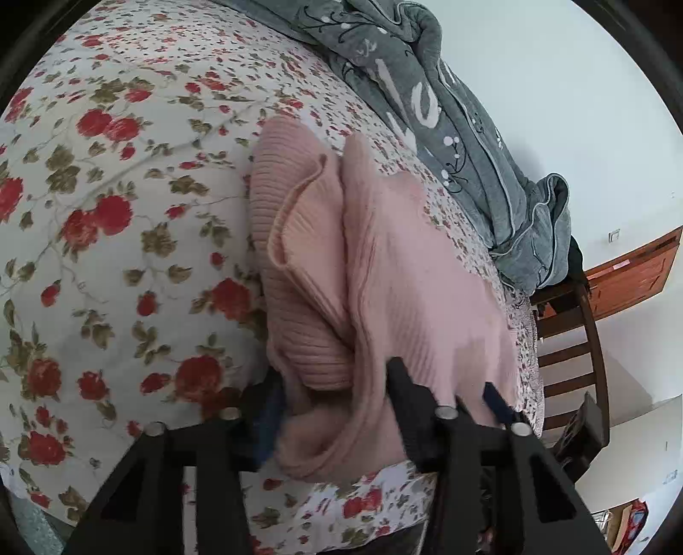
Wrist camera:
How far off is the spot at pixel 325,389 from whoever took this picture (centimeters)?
About 9.9 centimeters.

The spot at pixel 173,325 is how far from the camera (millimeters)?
Looks like 91 millimeters.

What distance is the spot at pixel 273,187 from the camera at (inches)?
4.4 inches or so.

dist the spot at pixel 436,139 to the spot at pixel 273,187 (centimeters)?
Around 46.9 centimeters, point to point.

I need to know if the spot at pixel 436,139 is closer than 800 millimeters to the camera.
yes

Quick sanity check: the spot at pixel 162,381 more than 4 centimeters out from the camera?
yes

